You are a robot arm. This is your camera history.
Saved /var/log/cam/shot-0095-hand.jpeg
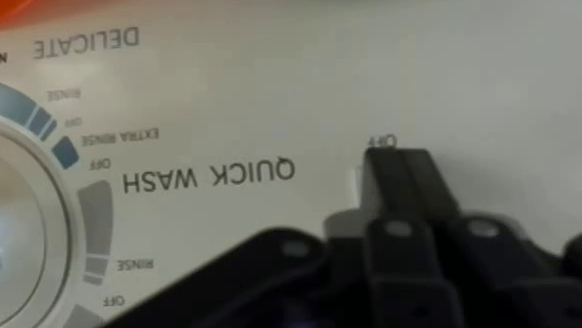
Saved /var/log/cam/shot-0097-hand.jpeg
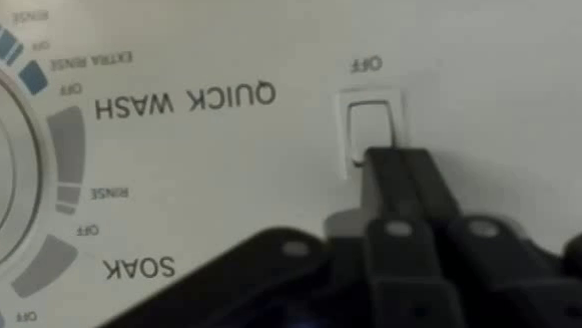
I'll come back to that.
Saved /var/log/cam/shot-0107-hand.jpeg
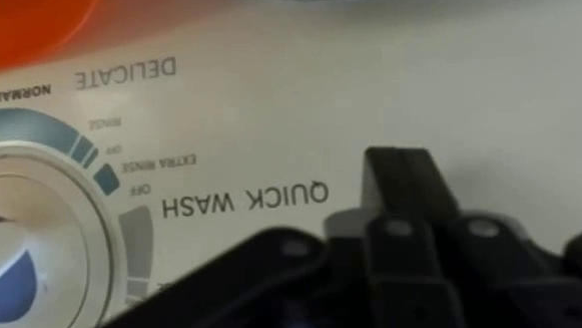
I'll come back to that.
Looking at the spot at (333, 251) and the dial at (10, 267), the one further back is the dial at (10, 267).
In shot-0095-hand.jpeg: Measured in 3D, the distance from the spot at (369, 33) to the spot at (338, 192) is 0.040 meters.
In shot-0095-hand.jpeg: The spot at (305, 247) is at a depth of 0.120 meters.
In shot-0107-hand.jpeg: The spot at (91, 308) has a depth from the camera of 0.210 meters.
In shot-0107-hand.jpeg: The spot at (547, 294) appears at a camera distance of 0.104 meters.
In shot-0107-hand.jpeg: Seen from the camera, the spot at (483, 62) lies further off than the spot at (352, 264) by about 0.057 meters.
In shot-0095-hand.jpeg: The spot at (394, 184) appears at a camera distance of 0.149 meters.
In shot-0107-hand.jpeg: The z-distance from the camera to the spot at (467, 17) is 0.185 meters.
